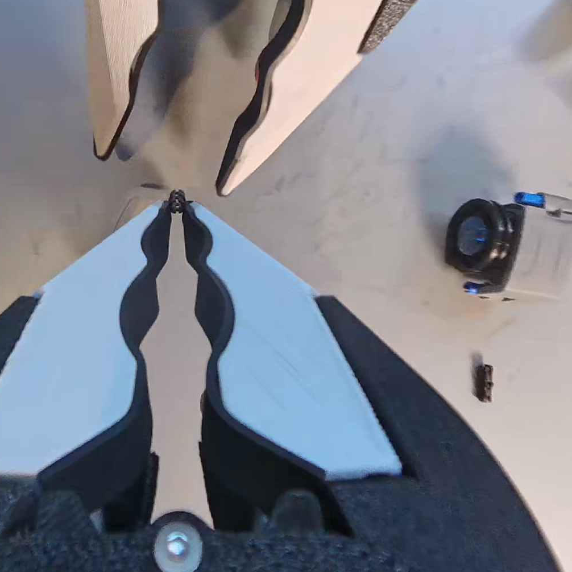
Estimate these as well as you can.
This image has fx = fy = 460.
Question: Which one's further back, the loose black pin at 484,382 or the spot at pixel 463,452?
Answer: The loose black pin at 484,382

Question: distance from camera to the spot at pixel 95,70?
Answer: Approx. 12.6 centimeters

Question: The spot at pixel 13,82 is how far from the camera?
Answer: Approx. 16.0 centimeters

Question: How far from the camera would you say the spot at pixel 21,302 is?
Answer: Approx. 8.4 centimeters

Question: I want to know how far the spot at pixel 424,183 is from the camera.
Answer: Approx. 21.6 centimeters

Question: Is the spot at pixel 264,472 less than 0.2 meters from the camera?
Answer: Yes

